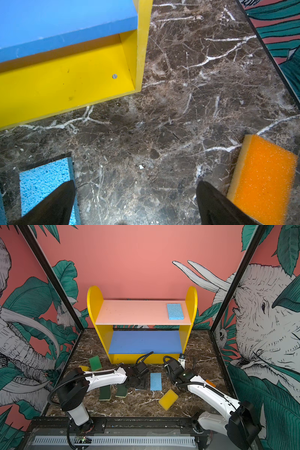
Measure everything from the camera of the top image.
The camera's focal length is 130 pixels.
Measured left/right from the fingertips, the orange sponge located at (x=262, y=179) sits 197mm right.
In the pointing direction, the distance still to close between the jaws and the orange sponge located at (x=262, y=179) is 68mm.
